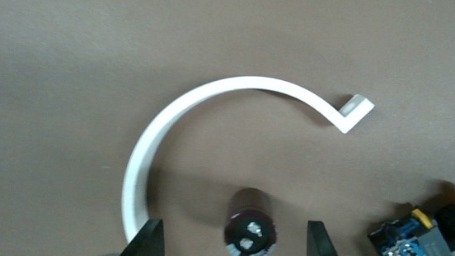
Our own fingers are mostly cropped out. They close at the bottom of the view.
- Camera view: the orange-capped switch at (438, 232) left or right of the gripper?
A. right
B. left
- A
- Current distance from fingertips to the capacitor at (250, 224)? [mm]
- 14 mm
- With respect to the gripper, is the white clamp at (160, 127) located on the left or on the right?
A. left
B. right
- A
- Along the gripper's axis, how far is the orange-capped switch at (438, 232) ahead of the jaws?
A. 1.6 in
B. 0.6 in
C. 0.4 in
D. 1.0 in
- D
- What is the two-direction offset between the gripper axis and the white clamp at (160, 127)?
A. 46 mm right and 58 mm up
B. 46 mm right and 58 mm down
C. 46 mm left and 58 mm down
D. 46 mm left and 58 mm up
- D
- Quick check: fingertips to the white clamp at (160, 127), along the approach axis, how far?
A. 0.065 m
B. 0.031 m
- B
